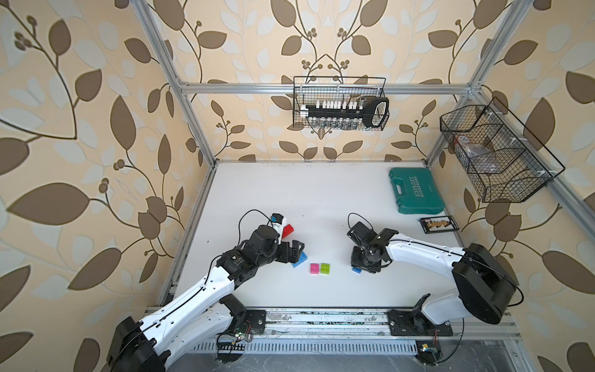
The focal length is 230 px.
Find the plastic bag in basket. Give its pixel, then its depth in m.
(482, 159), 0.713 m
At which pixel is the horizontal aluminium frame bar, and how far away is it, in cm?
(180, 89), 93.4 cm
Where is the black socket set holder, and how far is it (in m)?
(371, 112), 0.848 m
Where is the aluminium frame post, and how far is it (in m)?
(516, 13), 0.723 m
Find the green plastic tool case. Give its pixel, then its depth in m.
(416, 189), 1.044 m
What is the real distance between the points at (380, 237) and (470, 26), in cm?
78.1
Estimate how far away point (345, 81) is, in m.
0.923
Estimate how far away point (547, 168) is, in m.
0.625
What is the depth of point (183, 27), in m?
0.788
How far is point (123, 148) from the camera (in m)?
0.684
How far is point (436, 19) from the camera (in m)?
0.764
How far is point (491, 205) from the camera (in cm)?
86.9
